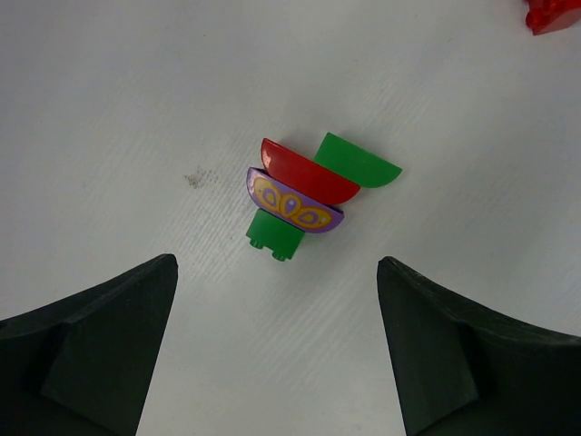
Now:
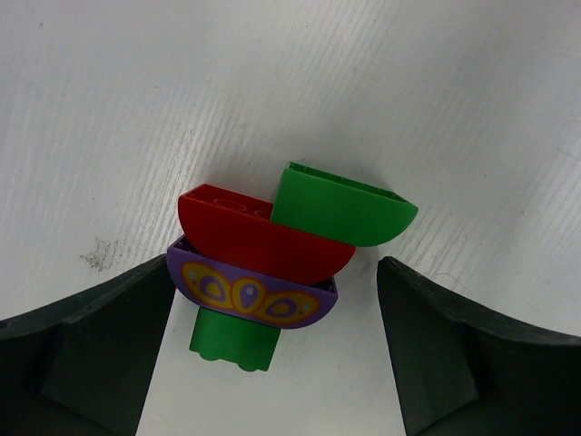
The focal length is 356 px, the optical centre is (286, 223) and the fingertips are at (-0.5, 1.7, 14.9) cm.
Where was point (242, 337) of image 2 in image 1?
[280, 232]
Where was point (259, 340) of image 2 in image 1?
[290, 236]
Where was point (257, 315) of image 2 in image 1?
[292, 219]
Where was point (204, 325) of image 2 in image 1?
[258, 220]
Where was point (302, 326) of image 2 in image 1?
[319, 232]
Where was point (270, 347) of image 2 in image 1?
[295, 242]
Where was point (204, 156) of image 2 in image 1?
[279, 127]
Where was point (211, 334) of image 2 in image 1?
[261, 227]
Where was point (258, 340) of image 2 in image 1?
[289, 236]
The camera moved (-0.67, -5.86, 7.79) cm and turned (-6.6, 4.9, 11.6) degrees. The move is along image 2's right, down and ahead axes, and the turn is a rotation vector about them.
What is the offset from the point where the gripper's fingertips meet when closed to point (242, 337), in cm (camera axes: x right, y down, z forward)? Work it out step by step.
In image 1: (280, 232)
Lens distortion: small
Corrected for the turn = (280, 232) rotated by (6.6, -4.9, -11.6) degrees = (247, 195)
Parallax in y = 195 - 337 = -142 px
Pixels from centre = 195 - 223 = -28 px
Depth = (focal length × move down - pixels from centre × move ahead) / parallax = (356 × (-5.86) - (-28) × 7.79) / (-142) = (-2086.16 - (-218.12)) / (-142) = -1868.04 / (-142) = 13.2 cm
Right of the camera = (x - centre x) × depth / focal length = (242 - 286) × 13.2 / 356 = -1.6 cm
Down from the camera = (y - centre y) × depth / focal length = (337 - 223) × 13.2 / 356 = 4.2 cm
Offset = (right, down, depth) - fingertips = (-1.6, 4.2, 13.2) - (-0.5, 1.7, 14.9) = (-1.1, 2.5, -1.7) cm
Would closing now pinch that exact spot? maybe
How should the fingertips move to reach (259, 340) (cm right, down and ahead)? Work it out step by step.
In image 1: (290, 236)
Lens distortion: small
Corrected for the turn = (290, 236) rotated by (6.6, -4.9, -11.6) degrees = (258, 197)
Parallax in y = 197 - 340 = -143 px
Pixels from centre = 197 - 223 = -26 px
Depth = (focal length × move down - pixels from centre × move ahead) / parallax = (356 × (-5.86) - (-26) × 7.79) / (-143) = (-2086.16 - (-202.54)) / (-143) = -1883.62 / (-143) = 13.2 cm
Right of the camera = (x - centre x) × depth / focal length = (259 - 286) × 13.2 / 356 = -1.0 cm
Down from the camera = (y - centre y) × depth / focal length = (340 - 223) × 13.2 / 356 = 4.3 cm
Offset = (right, down, depth) - fingertips = (-1.0, 4.3, 13.2) - (-0.5, 1.7, 14.9) = (-0.5, 2.6, -1.7) cm
Would closing now pinch that exact spot? maybe
